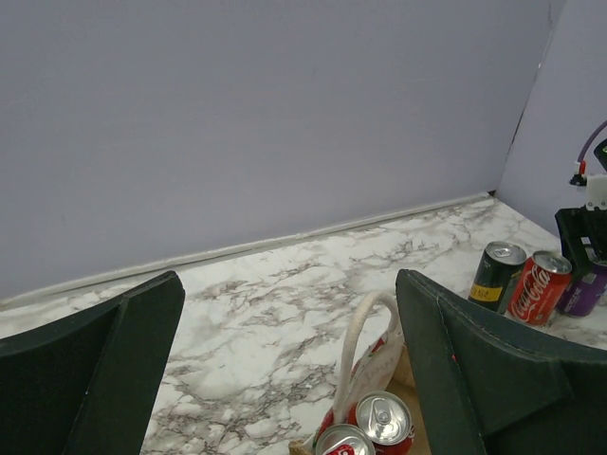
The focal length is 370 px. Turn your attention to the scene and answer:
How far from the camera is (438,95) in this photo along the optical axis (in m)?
0.751

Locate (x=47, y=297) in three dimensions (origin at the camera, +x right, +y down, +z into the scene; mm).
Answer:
(-449, 112, 637)

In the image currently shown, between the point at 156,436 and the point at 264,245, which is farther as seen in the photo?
the point at 264,245

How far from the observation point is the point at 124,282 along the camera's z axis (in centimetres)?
67.0

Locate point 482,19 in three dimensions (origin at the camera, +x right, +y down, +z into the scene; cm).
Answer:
(33.1, -40.2, 69.3)

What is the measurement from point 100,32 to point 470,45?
0.643m

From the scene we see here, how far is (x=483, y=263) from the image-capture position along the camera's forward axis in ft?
1.762

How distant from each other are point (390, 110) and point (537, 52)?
1.199ft

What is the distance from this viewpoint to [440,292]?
113 millimetres

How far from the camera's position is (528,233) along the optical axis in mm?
817

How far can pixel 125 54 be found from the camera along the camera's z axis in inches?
20.19

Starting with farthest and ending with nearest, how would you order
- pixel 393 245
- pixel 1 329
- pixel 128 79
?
pixel 393 245 > pixel 1 329 > pixel 128 79

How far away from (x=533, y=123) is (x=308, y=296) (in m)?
0.669

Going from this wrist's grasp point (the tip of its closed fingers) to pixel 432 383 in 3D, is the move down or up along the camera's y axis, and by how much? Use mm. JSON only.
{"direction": "down", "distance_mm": 26}

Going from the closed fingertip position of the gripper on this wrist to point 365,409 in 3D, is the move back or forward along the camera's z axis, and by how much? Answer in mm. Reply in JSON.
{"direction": "forward", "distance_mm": 218}

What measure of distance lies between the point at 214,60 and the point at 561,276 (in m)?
0.609

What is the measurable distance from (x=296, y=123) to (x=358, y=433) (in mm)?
510

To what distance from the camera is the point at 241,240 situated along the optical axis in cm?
76.1

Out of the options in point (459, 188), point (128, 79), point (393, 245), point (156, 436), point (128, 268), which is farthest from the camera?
point (459, 188)

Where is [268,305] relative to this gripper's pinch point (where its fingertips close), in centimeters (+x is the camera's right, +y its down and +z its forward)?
(-5.7, 10.5, 48.1)

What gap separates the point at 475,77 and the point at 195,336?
2.407ft

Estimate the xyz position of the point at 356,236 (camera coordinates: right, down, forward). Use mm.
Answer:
(105, 8, 796)

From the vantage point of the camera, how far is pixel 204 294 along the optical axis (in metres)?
0.648

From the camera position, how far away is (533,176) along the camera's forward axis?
0.883 meters

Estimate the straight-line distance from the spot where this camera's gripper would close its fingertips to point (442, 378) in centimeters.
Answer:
6.9

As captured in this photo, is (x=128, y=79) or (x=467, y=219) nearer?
(x=128, y=79)

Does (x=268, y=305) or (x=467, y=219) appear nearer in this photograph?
(x=268, y=305)
